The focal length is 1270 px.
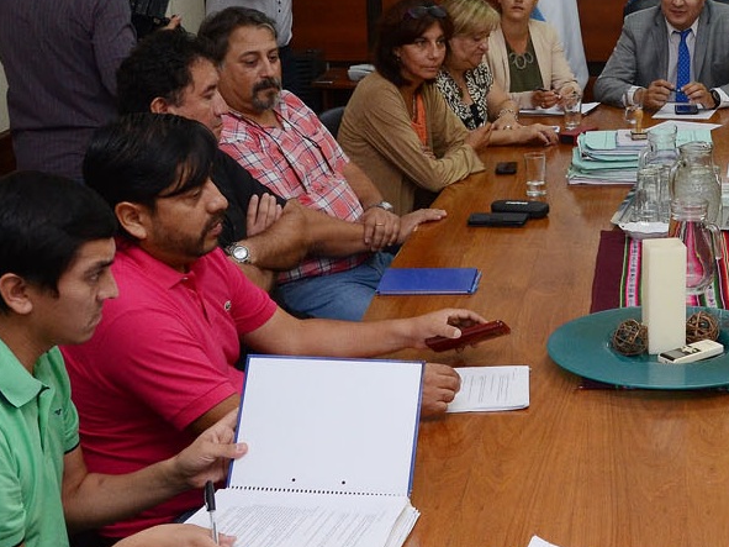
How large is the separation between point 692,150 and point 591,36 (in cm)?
331

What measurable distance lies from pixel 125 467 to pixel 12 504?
551 mm

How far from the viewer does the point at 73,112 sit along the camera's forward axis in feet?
12.4

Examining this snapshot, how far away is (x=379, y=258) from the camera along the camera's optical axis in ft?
11.6

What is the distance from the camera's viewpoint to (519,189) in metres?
3.55

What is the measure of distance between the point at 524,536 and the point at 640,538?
0.15 metres

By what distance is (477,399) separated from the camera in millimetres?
2030

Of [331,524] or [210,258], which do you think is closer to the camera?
[331,524]

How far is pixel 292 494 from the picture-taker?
5.59 feet

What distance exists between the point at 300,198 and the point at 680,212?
119cm

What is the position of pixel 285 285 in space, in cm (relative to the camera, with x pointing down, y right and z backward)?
(3, -20, -330)

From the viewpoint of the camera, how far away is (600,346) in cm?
215

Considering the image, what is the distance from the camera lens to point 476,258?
9.35 ft

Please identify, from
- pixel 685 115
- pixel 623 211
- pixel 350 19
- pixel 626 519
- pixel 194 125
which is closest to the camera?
pixel 626 519

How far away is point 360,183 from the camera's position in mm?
3715

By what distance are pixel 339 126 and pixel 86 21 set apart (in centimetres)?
84

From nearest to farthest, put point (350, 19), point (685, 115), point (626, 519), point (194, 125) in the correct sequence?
point (626, 519)
point (194, 125)
point (685, 115)
point (350, 19)

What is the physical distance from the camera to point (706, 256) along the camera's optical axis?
244 cm

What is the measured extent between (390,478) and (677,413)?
51cm

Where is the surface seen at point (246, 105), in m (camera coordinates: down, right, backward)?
(-0.44, -0.31, -3.31)

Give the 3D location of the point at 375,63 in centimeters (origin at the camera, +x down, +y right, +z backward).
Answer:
(-65, 3, -390)

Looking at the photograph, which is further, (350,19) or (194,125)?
(350,19)

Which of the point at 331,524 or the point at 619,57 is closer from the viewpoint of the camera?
the point at 331,524
